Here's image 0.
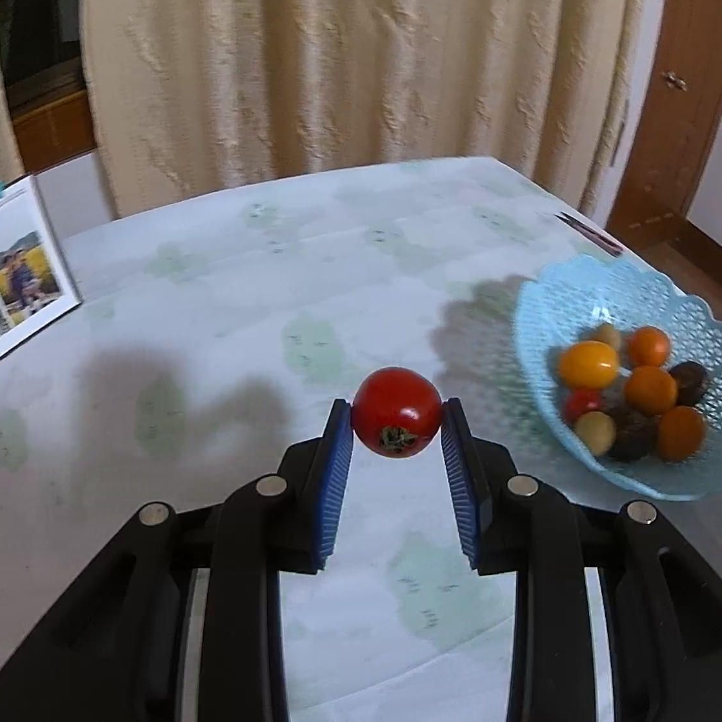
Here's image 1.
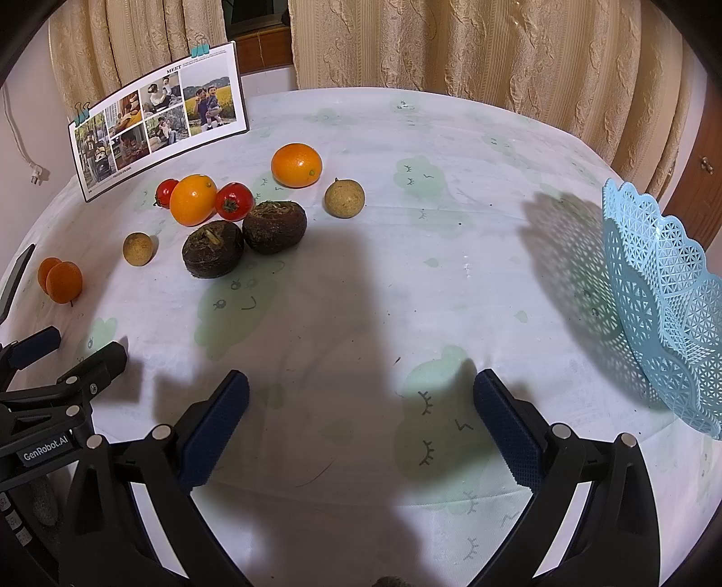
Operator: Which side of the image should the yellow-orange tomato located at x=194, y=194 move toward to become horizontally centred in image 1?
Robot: right
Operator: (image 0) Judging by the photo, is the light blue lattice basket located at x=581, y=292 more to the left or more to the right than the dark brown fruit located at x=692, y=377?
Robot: left
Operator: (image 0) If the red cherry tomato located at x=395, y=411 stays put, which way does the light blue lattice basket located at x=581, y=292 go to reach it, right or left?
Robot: left
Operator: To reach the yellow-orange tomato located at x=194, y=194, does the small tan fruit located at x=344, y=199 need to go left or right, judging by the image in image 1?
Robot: left
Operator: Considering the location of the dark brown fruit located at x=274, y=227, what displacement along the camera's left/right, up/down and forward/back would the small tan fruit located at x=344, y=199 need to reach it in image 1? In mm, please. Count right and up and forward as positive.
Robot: -38, -23, -21
